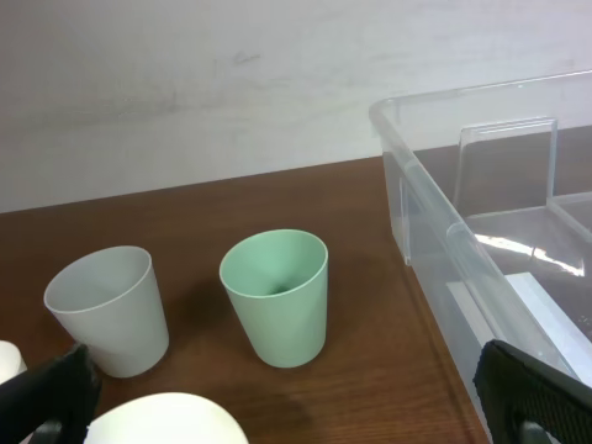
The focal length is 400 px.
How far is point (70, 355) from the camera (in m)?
0.086
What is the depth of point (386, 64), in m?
0.562
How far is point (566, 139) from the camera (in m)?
0.397
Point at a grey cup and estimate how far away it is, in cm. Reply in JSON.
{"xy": [111, 308], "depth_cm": 27.0}
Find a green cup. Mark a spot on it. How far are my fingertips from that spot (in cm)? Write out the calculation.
Where the fingertips would meet: pixel (286, 365), depth ≈ 9.5 cm
Green cup: pixel (278, 296), depth ≈ 25.0 cm
Forward = object depth − fingertip depth = 25.0 − 9.5 = 15.5 cm
Right of the fingertips ≈ -0.7 cm
Down from the fingertips ≈ 1.2 cm
Distance = √(forward² + right² + down²) = √(15.5² + (-0.7)² + 1.2²) = 15.6 cm
